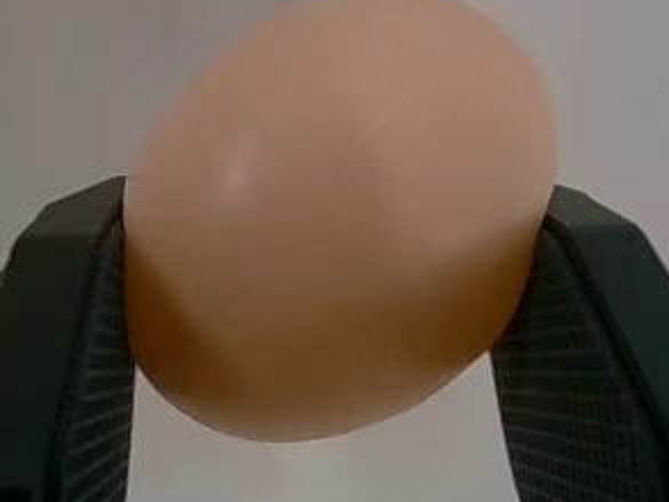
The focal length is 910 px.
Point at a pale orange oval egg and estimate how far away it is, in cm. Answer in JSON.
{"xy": [341, 211], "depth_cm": 7.4}
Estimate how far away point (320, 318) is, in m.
0.074
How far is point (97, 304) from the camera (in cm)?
7.0
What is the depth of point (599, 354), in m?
0.066
